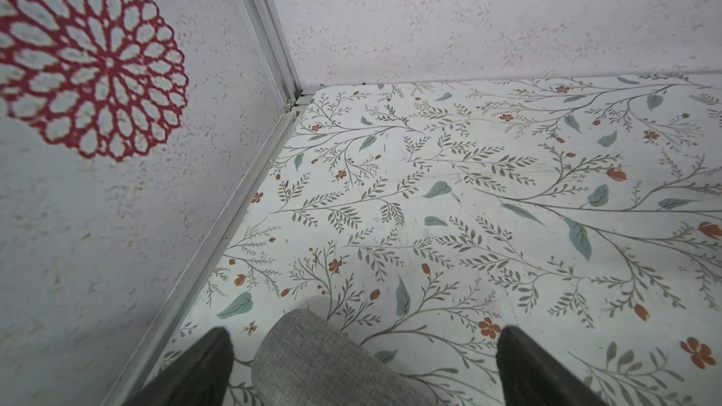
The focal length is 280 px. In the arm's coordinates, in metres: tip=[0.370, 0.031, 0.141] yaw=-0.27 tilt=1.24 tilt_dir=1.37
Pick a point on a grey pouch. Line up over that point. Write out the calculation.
Grey pouch: at (337, 373)
Where the gripper would land: (402, 399)
Offset right in the picture ≈ -0.041 m
Offset up in the picture ≈ 0.013 m
Picture right, in the arm's axes = (cos(yaw), sin(yaw)) = (cos(-0.27), sin(-0.27)) = (0.964, -0.267)
Picture up, in the arm's axes = (-sin(yaw), cos(yaw)) = (0.267, 0.964)
Move = offset right × picture right + offset up × picture up = -0.041 × (0.964, -0.267) + 0.013 × (0.267, 0.964) = (-0.036, 0.023) m
New position = tip + move = (0.370, 0.031) + (-0.036, 0.023) = (0.334, 0.054) m
Length of the move = √((-0.036)² + 0.023²) = 0.043 m
Lined up before moving (within 0.02 m)? 0.043 ≥ 0.02, so no
